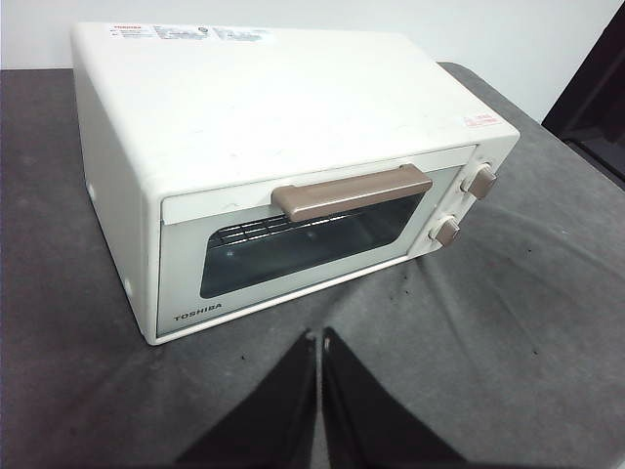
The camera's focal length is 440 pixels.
Q: The oven at <294, 166>: how long? [mm] Format: JSON
A: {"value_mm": 391}
Q: What's the depth of the oven at <294, 166> in this frame? [mm] Format: JSON
A: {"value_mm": 302}
Q: Is the oven at <294, 166> more than 400 mm wide, edge to edge? Format: JSON
A: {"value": false}
